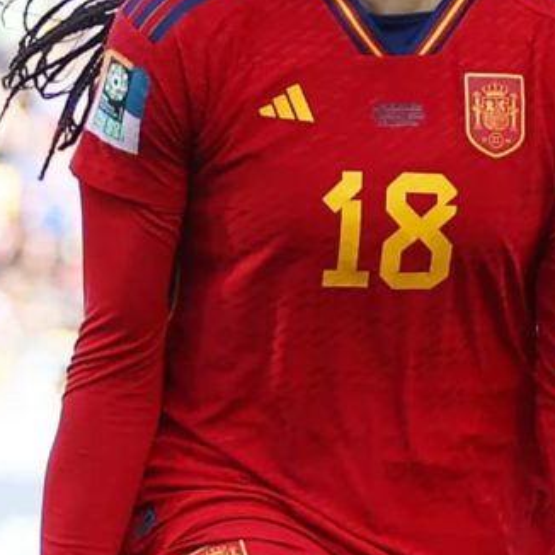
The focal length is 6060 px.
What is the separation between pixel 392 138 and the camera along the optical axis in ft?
29.5

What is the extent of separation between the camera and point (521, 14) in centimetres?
926

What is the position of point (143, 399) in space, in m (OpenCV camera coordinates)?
(-0.20, 0.18, 9.16)

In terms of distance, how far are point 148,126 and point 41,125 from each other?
30.6 m

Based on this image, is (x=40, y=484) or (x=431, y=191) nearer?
(x=431, y=191)

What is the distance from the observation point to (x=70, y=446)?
9.08 metres

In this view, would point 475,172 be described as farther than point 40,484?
No

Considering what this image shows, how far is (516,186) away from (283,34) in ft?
1.37

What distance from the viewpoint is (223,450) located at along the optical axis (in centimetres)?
920

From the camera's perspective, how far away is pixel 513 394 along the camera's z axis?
30.6ft

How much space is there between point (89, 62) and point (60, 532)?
4.53 feet

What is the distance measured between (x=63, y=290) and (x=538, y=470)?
93.5ft

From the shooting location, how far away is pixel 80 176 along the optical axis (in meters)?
8.99

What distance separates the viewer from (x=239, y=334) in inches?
361

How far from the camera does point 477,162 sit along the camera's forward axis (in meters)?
9.01

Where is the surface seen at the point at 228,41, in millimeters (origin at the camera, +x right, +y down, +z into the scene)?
(-72, -350, 8991)

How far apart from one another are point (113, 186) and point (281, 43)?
13.9 inches

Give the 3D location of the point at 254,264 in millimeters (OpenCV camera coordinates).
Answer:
(-34, -19, 9049)

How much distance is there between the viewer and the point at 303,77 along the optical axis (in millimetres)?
9037

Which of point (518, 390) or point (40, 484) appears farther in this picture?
point (40, 484)

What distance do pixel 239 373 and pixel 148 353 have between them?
0.49ft
